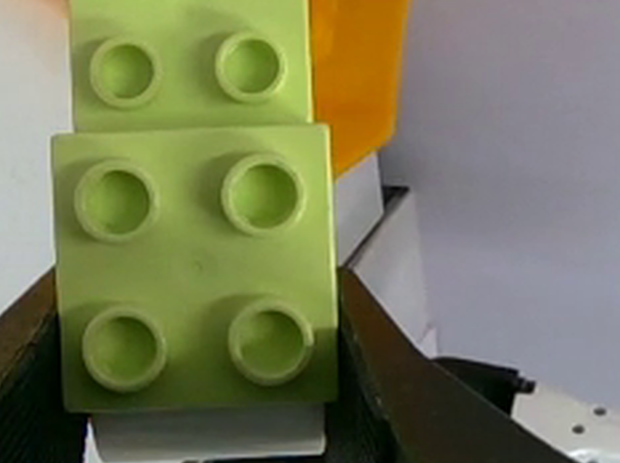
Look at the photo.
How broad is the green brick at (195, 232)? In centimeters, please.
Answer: 3.3 cm
